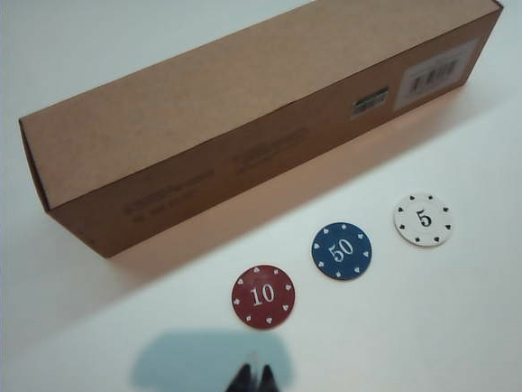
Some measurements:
Which of these two is farther away from the gripper's fingertips: the white chip at (424, 221) or the box at (137, 154)?

The white chip

I need the white chip at (424, 221) at the red chip at (263, 291). Do I move it left or right in the picture?

Left

do the fingertips undershoot the red chip at (263, 291) when the gripper goes 20 centimetres forward?

No

Assuming the red chip at (263, 291) stays put, should the box at (137, 154) be carried down or up in the picture to reach it?

Down

